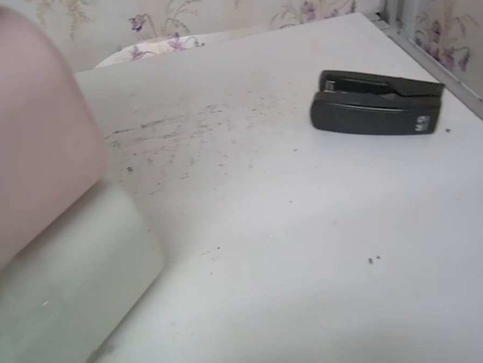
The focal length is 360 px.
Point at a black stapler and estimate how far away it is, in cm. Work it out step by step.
Position in the image: (376, 103)
Edges: (313, 98), (439, 113)
Size in the image = sqrt((439 - 313)^2 + (113 - 98)^2) = 127 px
Real size: about 9.8 cm
Distance from the camera = focal length * real size / size in the image = 360 * 9.8 / 127 = 27.8 cm
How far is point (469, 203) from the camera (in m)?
0.243
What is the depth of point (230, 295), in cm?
21.8
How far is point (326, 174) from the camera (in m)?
0.278
